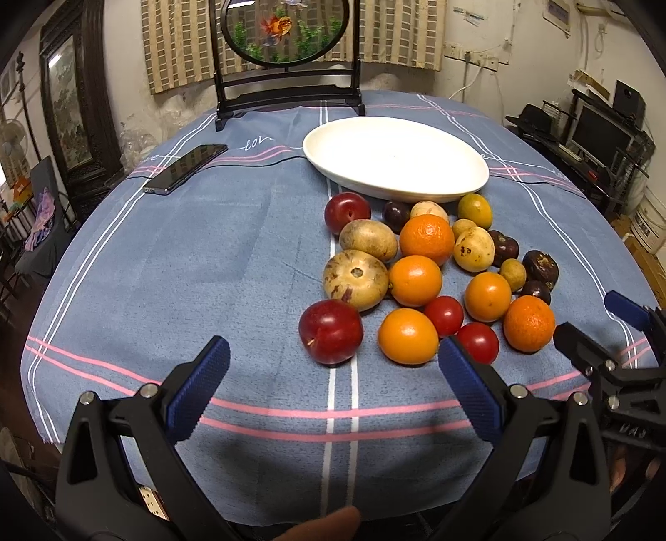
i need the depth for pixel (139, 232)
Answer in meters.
Approximately 0.249 meters
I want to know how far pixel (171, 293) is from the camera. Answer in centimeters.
Approximately 19.0 centimeters
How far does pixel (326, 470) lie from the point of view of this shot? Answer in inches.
Approximately 4.0 inches
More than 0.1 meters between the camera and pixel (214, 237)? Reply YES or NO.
YES
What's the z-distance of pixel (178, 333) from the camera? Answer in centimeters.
Approximately 16.5 centimeters
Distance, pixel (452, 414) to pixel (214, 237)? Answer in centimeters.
Approximately 25.1 centimeters
